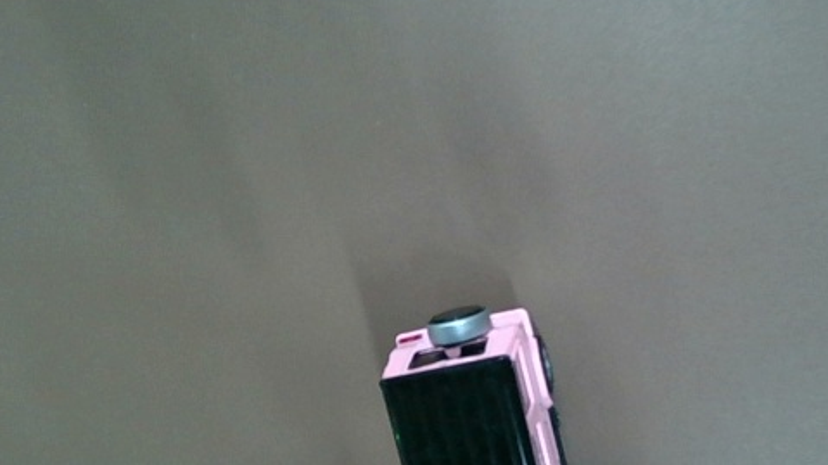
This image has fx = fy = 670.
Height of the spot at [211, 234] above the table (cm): 0.0
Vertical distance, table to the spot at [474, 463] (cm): 6.3
